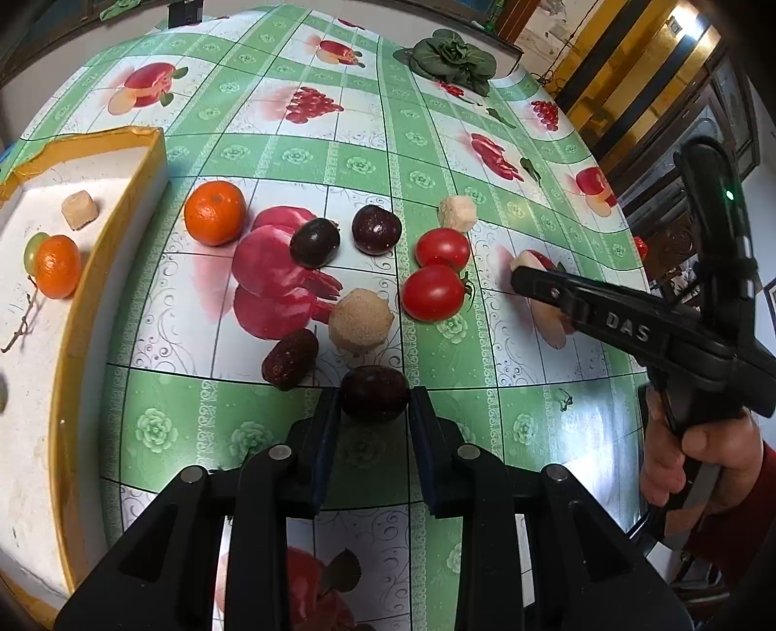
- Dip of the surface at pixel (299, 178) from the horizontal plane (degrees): 0
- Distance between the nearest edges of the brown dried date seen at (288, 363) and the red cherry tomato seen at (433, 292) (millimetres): 50
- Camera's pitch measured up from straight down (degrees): 31
